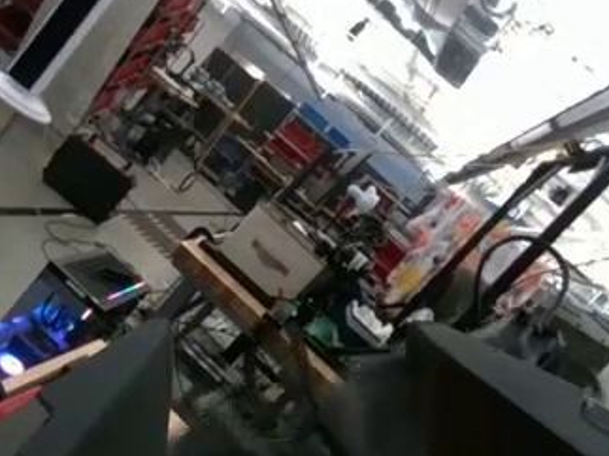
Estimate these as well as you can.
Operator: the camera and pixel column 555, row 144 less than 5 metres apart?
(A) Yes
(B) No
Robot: (A)
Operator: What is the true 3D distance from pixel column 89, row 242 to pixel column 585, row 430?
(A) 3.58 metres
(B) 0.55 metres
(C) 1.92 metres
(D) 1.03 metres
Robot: (A)
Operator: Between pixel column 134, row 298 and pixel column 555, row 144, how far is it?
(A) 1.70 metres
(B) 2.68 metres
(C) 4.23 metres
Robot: (B)
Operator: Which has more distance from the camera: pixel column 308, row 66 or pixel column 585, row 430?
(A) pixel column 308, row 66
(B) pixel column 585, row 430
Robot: (A)
